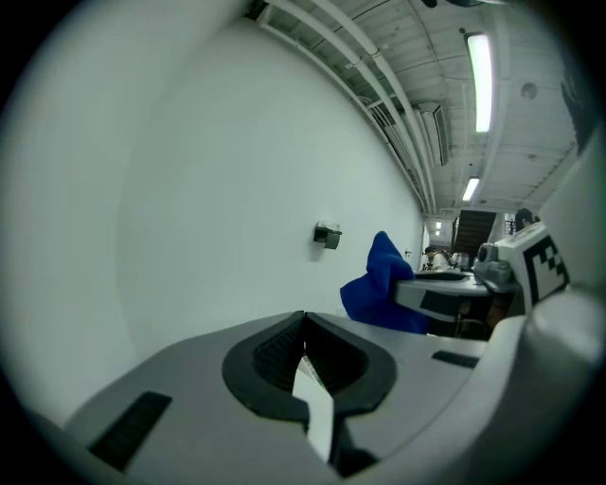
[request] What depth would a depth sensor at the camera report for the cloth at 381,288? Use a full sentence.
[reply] The photo places the cloth at 381,288 at a depth of 12.9 centimetres.
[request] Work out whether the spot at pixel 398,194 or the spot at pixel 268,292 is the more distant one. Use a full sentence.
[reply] In terms of distance to the camera, between the spot at pixel 398,194 and the spot at pixel 268,292 the larger belongs to the spot at pixel 398,194.
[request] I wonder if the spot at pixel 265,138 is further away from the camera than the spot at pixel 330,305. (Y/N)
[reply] N.
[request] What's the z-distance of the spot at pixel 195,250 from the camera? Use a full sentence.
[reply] From the viewpoint of this photo, the spot at pixel 195,250 is 54.6 centimetres away.
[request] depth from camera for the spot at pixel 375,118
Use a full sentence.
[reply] The spot at pixel 375,118 lies at roughly 133.6 centimetres from the camera.
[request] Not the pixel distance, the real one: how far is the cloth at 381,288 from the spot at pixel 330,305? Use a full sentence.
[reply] A string stretched from the cloth at 381,288 to the spot at pixel 330,305 would measure 119.3 centimetres.
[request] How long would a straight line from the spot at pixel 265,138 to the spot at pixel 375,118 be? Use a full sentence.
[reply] The distance separating the spot at pixel 265,138 and the spot at pixel 375,118 is roughly 161.2 centimetres.
